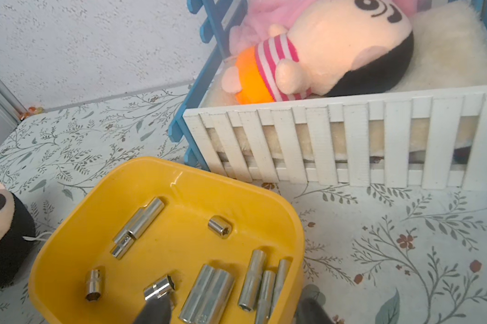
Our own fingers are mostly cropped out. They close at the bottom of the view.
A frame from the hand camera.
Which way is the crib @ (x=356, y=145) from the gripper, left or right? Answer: right
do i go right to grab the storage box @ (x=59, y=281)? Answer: No.
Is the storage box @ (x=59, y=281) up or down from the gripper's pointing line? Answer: down
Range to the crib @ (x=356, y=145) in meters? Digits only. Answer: 0.280
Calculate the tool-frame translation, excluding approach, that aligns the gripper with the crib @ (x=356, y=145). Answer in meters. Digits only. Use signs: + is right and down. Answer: 0.112, 0.041
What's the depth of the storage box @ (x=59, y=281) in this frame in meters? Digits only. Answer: 0.318
